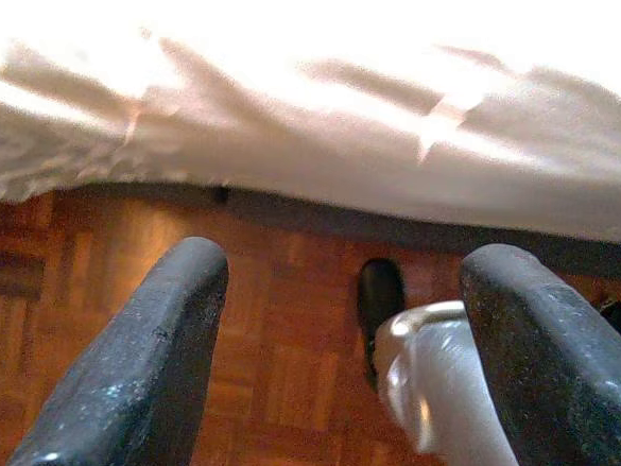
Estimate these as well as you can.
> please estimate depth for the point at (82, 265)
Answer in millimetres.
712 millimetres
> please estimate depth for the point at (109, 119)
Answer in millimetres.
281 millimetres
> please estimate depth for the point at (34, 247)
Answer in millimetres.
721 millimetres
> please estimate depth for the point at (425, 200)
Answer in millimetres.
303 millimetres
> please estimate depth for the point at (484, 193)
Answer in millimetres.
284 millimetres
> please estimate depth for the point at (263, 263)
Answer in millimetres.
691 millimetres
